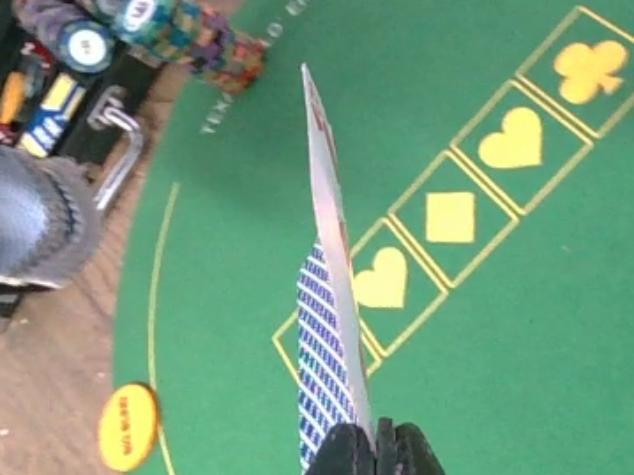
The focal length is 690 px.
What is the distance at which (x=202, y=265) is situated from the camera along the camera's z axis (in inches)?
16.53

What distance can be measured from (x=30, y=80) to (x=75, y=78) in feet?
0.257

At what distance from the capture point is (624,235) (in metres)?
0.267

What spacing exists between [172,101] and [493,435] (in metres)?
0.330

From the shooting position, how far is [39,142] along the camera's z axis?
21.45 inches

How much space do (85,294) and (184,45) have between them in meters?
0.195

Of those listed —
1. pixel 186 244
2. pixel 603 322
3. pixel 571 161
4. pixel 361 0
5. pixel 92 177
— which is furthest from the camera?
pixel 92 177

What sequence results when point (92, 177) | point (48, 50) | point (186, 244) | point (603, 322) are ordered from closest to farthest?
point (603, 322)
point (186, 244)
point (92, 177)
point (48, 50)

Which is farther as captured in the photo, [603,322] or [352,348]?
[603,322]

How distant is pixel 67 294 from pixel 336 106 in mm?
248

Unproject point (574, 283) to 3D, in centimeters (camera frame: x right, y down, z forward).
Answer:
(10.5, 1.9, 27.5)

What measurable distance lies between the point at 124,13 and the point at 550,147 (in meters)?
0.252

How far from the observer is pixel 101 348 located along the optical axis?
46.1 cm

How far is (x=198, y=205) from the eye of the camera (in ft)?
1.441

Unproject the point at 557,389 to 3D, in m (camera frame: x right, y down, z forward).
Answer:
(0.095, 0.060, 0.267)

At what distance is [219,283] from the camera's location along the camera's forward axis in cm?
40.6

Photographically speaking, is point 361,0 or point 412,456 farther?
point 361,0

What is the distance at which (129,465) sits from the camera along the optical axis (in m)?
0.402

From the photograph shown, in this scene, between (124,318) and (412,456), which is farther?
(124,318)

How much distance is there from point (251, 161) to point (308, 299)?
0.312 m

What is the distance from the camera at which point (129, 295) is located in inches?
17.94

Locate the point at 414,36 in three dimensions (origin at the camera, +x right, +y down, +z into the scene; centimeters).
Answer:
(5.3, -10.9, 36.9)

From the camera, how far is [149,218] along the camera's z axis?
1.533 ft
